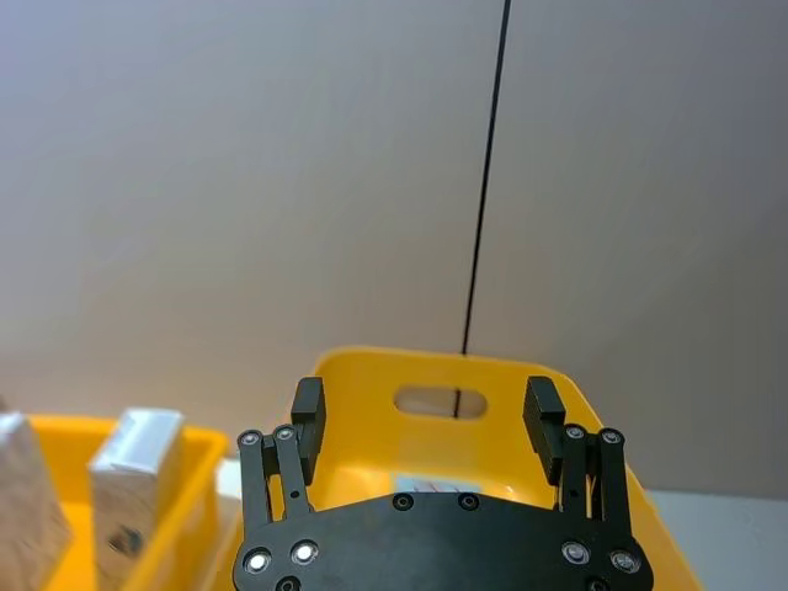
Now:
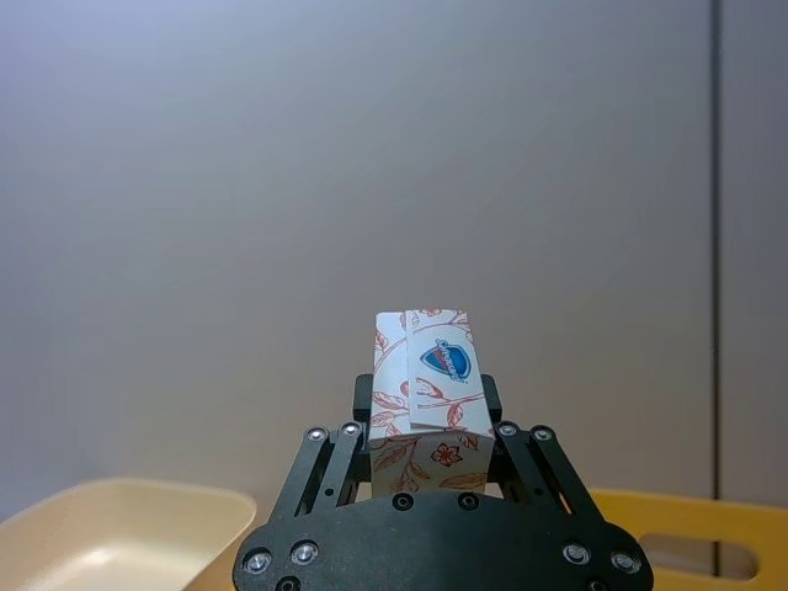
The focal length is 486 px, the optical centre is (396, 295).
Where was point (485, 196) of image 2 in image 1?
[275, 24]
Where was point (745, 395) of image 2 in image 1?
[499, 263]
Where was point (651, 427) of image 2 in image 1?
[419, 290]
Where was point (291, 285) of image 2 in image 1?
[29, 100]
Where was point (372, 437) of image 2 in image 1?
moved
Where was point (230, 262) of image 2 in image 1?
out of view
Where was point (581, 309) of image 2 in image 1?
[366, 167]
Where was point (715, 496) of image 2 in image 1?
[464, 350]
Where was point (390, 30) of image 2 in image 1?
out of view
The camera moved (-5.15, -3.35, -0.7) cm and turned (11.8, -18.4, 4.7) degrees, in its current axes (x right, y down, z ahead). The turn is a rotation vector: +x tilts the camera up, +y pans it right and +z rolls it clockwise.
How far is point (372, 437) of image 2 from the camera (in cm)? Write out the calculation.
In image 1: it moved, so can't triangulate
Depth: about 14.0 cm
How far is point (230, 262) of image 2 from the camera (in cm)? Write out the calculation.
In image 1: out of view, so can't triangulate
Depth: about 46.1 cm
